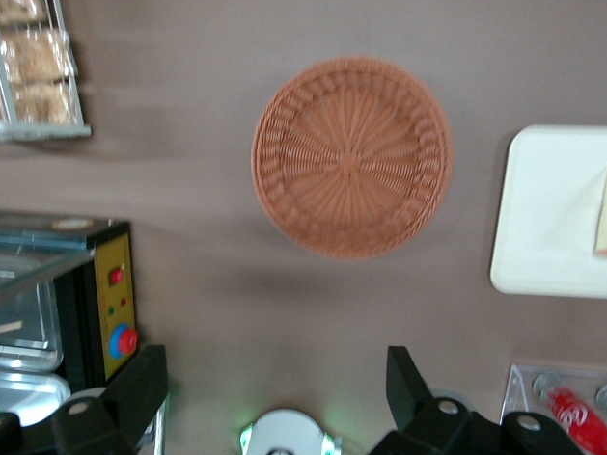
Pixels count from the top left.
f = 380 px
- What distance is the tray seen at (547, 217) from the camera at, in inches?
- 23.2 inches
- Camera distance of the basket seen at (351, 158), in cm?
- 59.3 centimetres
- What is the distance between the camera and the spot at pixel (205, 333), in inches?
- 28.0 inches
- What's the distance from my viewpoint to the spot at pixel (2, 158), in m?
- 0.671 metres
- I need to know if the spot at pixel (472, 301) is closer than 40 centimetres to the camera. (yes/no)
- no
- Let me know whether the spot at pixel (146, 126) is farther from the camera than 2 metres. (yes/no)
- no
